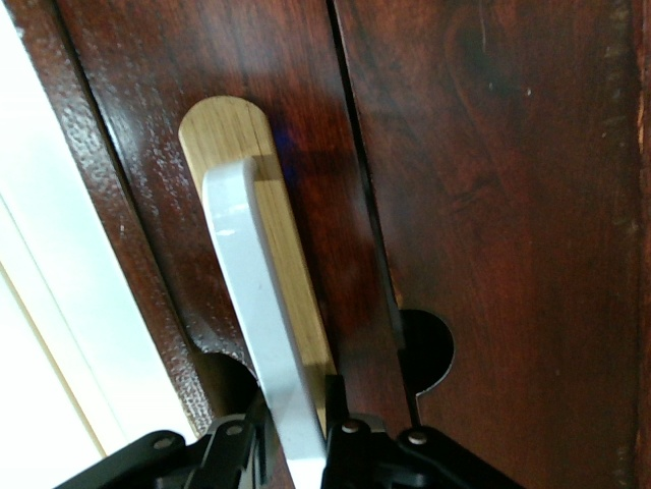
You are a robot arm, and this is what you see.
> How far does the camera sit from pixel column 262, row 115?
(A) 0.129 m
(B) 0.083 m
A
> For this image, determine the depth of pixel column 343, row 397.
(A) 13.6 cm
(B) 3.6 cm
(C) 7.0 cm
A
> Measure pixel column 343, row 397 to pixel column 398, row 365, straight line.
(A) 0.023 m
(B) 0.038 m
B
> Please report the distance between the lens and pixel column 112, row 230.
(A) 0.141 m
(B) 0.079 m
A
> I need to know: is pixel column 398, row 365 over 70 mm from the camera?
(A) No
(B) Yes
B
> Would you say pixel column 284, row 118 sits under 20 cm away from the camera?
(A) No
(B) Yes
B
